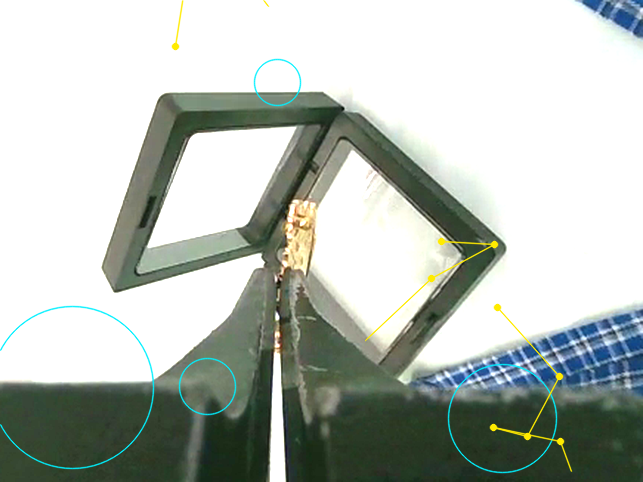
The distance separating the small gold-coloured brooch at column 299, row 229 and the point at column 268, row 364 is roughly 7.8 centimeters.
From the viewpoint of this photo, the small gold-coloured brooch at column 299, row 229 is 16.2 centimeters away.
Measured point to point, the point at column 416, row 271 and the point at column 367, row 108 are 6.0 centimeters apart.
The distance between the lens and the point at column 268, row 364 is 8.6 centimeters.
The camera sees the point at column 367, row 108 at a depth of 20.5 centimeters.
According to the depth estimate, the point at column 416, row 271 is 20.0 centimeters from the camera.
